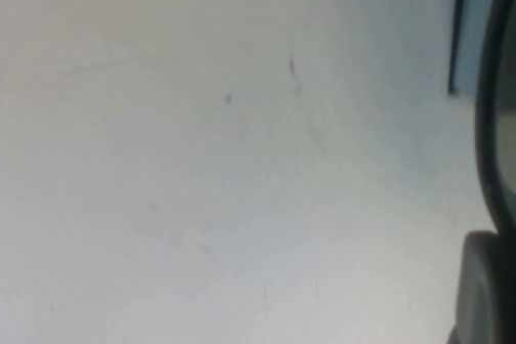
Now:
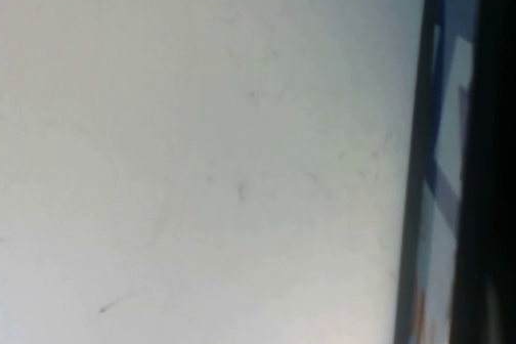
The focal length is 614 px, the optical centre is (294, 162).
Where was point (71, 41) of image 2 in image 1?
out of view
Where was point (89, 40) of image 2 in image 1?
out of view
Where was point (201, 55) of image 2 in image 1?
out of view
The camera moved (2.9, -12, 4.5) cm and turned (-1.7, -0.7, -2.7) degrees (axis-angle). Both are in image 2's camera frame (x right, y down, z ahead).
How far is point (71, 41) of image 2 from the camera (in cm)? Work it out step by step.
Match in image 1: out of view, so can't triangulate
Estimated depth ≈ 12.5 cm
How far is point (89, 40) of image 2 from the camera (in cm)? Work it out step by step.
Match in image 1: out of view, so can't triangulate
Estimated depth ≈ 12.4 cm
